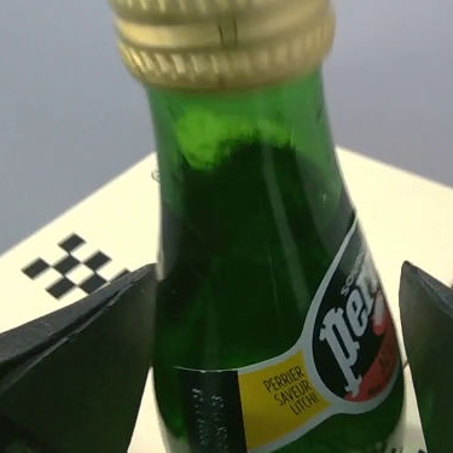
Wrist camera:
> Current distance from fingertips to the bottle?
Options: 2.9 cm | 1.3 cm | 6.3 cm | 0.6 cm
6.3 cm
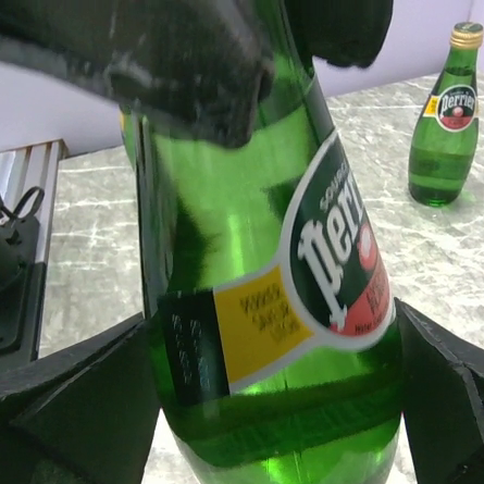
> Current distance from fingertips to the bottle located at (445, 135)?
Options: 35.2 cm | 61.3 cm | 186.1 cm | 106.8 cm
35.2 cm
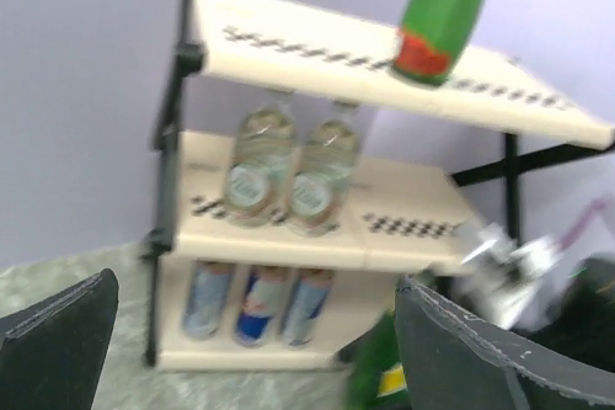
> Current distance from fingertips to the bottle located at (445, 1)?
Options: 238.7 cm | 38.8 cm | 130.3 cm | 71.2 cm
38.8 cm
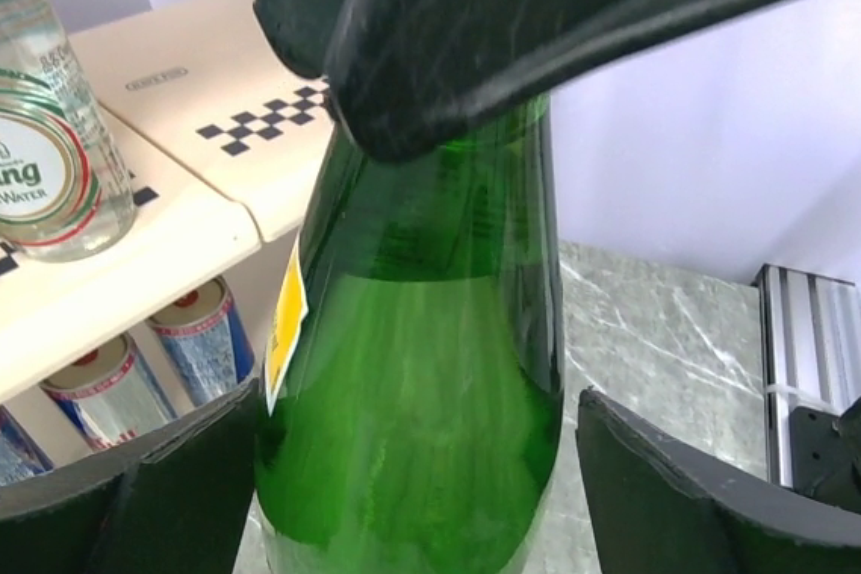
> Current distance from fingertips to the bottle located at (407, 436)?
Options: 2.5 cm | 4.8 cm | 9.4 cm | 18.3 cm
4.8 cm
